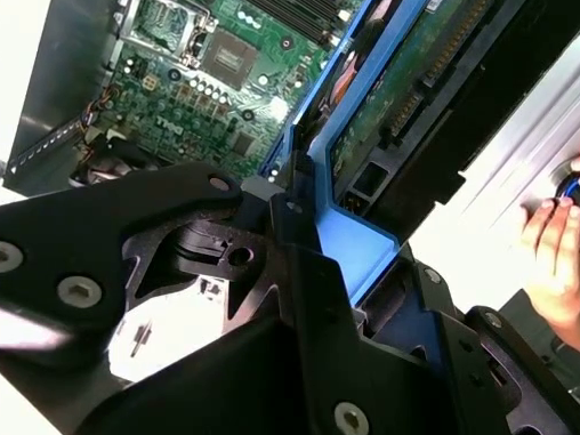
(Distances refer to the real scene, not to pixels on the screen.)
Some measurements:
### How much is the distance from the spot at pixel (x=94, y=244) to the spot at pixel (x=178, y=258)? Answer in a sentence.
The vector from the spot at pixel (x=94, y=244) to the spot at pixel (x=178, y=258) has a length of 30 mm.

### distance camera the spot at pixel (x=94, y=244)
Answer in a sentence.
The z-distance from the camera to the spot at pixel (x=94, y=244) is 77 mm.

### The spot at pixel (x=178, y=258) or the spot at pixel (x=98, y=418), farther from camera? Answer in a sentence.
Between the spot at pixel (x=178, y=258) and the spot at pixel (x=98, y=418), the greater distance from the camera belongs to the spot at pixel (x=178, y=258).

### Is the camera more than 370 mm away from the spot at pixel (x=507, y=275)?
yes

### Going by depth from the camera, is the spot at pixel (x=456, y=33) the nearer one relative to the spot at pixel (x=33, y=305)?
no

